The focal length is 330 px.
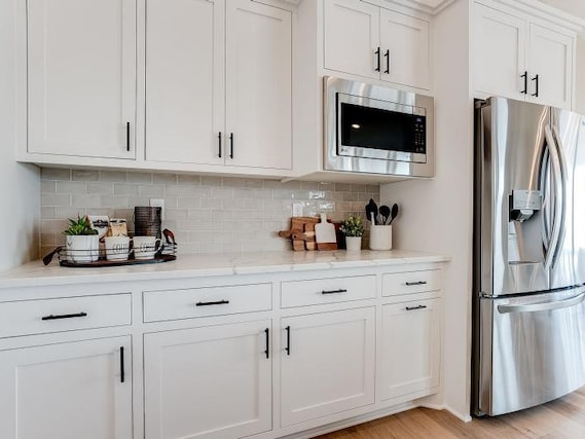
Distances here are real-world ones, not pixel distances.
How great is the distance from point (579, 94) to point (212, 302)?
454cm

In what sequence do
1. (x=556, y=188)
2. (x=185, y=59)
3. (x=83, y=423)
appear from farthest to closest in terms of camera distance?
(x=556, y=188) > (x=185, y=59) > (x=83, y=423)

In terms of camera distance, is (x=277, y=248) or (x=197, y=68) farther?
(x=277, y=248)

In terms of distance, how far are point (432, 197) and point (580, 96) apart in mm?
3069

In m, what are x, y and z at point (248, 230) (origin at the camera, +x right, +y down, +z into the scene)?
(-0.29, 0.08, 2.16)

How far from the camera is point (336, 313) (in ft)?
5.61

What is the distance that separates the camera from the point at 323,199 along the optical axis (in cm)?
242

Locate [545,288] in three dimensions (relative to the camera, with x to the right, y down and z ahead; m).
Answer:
(1.48, 0.41, 1.99)

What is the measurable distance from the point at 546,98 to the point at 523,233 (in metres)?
0.98

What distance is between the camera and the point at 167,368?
1.37 m

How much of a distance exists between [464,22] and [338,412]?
228 centimetres

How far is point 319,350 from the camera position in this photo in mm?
1677

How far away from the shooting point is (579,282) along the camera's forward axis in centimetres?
216

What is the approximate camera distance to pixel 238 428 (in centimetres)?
150

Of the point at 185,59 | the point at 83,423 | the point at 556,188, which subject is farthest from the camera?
the point at 556,188

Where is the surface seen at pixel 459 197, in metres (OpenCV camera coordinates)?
(0.96, -0.12, 1.94)

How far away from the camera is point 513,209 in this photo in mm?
1893

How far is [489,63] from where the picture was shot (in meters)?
2.00

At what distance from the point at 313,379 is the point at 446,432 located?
833 mm

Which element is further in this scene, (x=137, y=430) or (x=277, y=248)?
(x=277, y=248)

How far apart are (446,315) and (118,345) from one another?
5.82 feet

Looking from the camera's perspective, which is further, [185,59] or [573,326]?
[573,326]

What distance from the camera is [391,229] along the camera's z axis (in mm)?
2345
